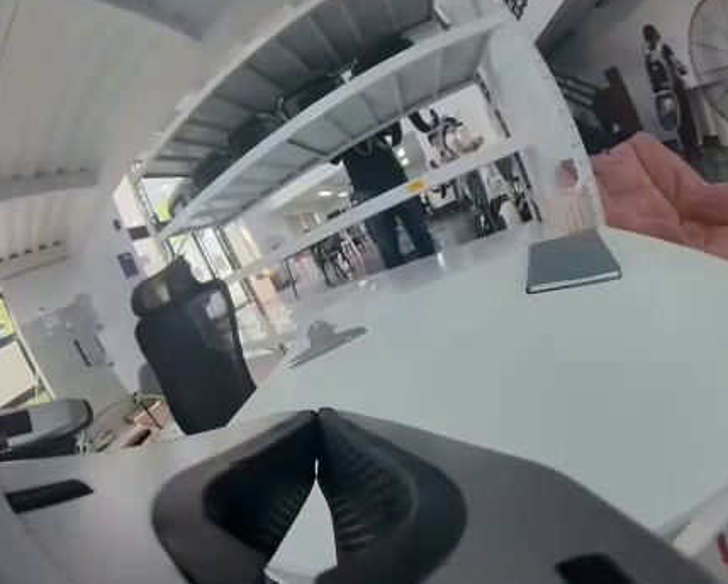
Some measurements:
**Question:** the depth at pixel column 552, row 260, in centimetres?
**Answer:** 46.0 centimetres

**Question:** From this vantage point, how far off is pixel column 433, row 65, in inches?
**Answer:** 33.8 inches

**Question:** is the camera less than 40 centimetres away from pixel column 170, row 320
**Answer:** Nope

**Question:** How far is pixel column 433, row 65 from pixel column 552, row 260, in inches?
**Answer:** 37.7 inches

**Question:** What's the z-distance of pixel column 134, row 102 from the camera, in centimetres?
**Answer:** 136.5 centimetres

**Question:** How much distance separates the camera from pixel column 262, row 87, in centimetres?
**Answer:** 109.2 centimetres

